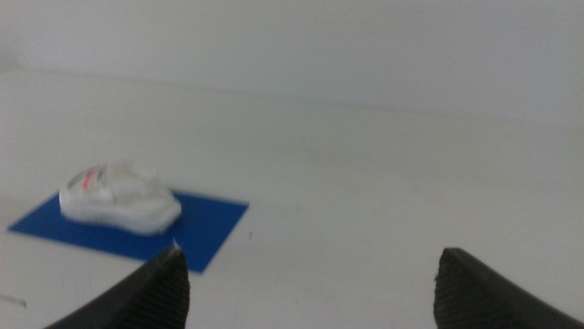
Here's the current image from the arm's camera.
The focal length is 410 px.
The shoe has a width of 6.3 cm.
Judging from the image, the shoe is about 10.8 cm long.
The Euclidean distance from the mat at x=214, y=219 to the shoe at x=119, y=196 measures 8.7 cm.
